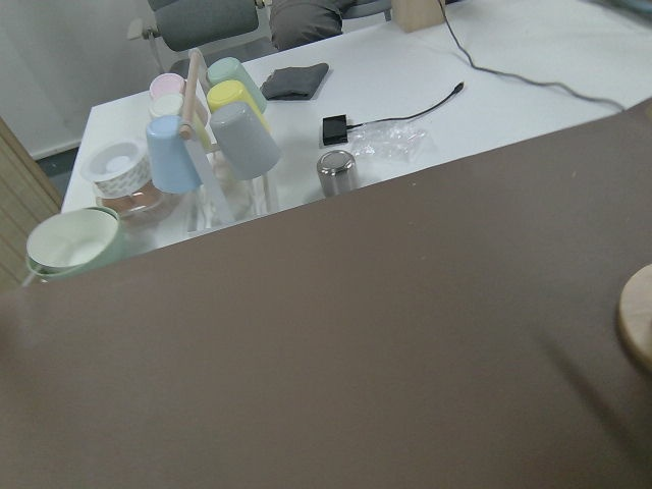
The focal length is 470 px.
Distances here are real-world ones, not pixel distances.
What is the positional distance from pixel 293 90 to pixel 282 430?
714mm

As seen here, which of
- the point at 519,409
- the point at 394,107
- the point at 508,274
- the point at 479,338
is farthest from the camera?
the point at 394,107

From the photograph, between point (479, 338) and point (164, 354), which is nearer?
point (479, 338)

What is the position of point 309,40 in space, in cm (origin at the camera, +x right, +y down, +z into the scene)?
(-4.4, -52.1, 119.2)

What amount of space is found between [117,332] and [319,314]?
0.662 feet

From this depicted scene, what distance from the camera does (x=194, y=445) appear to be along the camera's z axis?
0.366 metres

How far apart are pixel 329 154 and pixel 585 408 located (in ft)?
1.540

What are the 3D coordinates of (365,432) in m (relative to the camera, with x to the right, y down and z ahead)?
(0.028, 0.135, 0.345)

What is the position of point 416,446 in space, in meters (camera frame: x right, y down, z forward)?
(0.063, 0.139, 0.331)

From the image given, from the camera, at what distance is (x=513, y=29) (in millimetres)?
965

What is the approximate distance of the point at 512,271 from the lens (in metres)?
0.417

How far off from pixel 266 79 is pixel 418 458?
870 millimetres

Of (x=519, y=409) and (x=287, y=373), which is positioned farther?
(x=287, y=373)

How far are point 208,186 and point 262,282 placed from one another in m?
0.227

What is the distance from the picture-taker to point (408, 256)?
45.4 cm

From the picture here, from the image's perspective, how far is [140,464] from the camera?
36.5cm

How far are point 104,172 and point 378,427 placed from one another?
554 millimetres

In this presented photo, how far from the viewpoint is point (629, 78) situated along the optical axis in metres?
0.762

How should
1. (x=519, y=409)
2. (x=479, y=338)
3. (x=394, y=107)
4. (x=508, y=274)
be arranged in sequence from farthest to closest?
(x=394, y=107) > (x=508, y=274) > (x=479, y=338) > (x=519, y=409)

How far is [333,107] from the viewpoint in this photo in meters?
0.879

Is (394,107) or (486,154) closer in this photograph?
(486,154)

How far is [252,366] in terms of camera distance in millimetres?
405

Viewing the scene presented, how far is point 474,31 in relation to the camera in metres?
0.991
